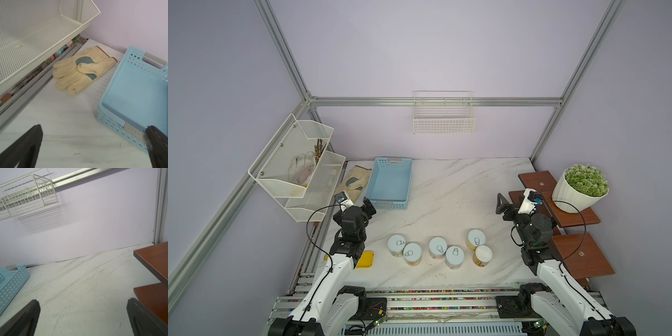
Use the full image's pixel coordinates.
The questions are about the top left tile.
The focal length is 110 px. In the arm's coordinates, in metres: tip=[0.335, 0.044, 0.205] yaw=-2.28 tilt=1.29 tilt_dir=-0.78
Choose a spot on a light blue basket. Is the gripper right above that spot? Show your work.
Light blue basket: at (140, 95)
Spot straight below the gripper: (74, 166)
Error right in the picture ≈ 0.205 m
Error up in the picture ≈ 0.181 m
Picture right, in the arm's axes = (cos(yaw), sin(yaw)) = (cos(-2.28), sin(-2.28)) = (-0.651, -0.759)
Picture up, in the arm's axes = (-sin(yaw), cos(yaw)) = (0.759, -0.651)
Move = error right × picture right + error up × picture up = 0.205 × (-0.651, -0.759) + 0.181 × (0.759, -0.651) = (0.004, -0.273) m
Target = tip + move = (0.335, 0.044) + (0.004, -0.273) = (0.339, -0.229) m
Distance to move = √(0.004² + (-0.273)²) = 0.273 m
Lined up (within 0.02 m)? 0.273 ≥ 0.02, so no
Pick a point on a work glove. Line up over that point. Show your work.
Work glove: at (82, 70)
Spot straight below the gripper: (74, 166)
Error right in the picture ≈ -0.007 m (as if seen from straight overhead; perspective puts the point's pixel right of the landing spot)
Error up in the picture ≈ 0.237 m
Picture right, in the arm's axes = (cos(yaw), sin(yaw)) = (cos(-2.28), sin(-2.28)) = (-0.651, -0.759)
Picture up, in the arm's axes = (-sin(yaw), cos(yaw)) = (0.759, -0.651)
Move = error right × picture right + error up × picture up = -0.007 × (-0.651, -0.759) + 0.237 × (0.759, -0.651) = (0.184, -0.149) m
Target = tip + move = (0.335, 0.044) + (0.184, -0.149) = (0.519, -0.105) m
Distance to move = √(0.184² + (-0.149)²) = 0.237 m
Lined up already (within 0.02 m)? 0.237 ≥ 0.02, so no
